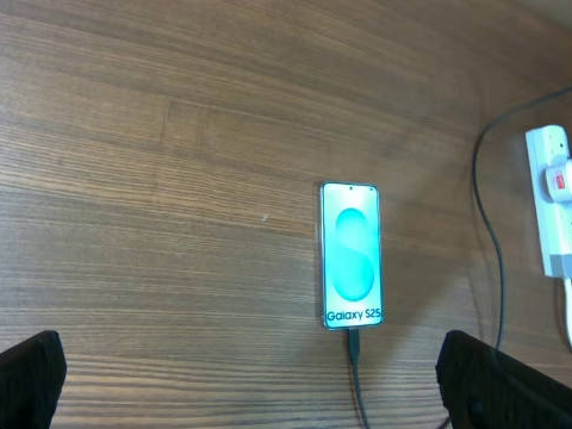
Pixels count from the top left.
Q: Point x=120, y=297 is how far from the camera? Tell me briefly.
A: Maybe 12 in.
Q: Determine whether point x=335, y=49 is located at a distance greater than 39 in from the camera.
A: no
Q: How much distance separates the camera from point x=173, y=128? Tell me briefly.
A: It's roughly 13 in from the lens.
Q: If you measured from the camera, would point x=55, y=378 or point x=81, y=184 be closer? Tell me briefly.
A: Closer: point x=55, y=378
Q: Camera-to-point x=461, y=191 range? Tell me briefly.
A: 19 in or so.
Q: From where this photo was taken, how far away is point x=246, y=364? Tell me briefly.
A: Roughly 14 in from the viewpoint.
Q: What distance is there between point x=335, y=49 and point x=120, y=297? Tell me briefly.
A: Just about 13 in.
